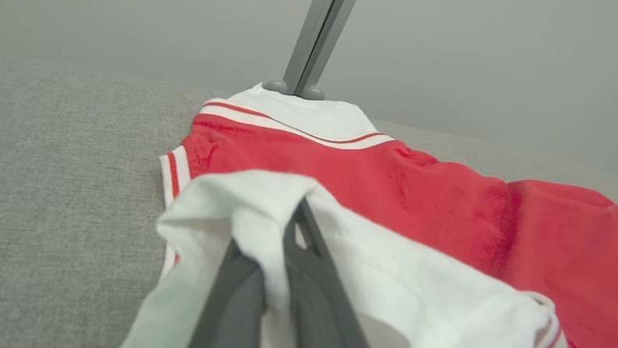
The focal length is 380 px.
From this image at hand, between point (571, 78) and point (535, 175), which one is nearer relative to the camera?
point (535, 175)

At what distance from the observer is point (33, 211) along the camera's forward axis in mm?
160

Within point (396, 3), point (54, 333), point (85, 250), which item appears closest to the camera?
point (54, 333)

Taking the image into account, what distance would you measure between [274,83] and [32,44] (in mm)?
349

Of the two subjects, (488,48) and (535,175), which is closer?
(535,175)

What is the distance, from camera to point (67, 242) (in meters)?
0.156

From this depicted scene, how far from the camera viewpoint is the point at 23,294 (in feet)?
0.440

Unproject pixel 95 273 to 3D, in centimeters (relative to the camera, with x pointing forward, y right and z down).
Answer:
(15.1, -8.9, 4.2)

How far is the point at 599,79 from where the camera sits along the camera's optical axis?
78.1cm

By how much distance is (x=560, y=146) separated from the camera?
904 millimetres

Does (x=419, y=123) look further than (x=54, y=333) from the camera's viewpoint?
Yes

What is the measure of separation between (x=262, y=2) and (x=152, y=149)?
38.2cm

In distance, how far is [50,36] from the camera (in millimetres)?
490

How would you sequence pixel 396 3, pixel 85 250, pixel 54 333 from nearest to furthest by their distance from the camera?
pixel 54 333
pixel 85 250
pixel 396 3

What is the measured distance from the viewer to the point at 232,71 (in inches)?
23.15

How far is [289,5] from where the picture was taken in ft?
1.766

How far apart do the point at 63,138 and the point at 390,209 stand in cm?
20.0

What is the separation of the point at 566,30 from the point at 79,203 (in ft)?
2.640

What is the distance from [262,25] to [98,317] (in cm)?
49.2

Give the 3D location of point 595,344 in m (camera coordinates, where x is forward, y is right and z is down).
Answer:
(0.205, 0.154, 0.092)

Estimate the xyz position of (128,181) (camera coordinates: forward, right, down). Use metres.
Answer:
(0.193, -0.095, 0.004)

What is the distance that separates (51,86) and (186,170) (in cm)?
12.5

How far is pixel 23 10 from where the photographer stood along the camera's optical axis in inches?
18.08
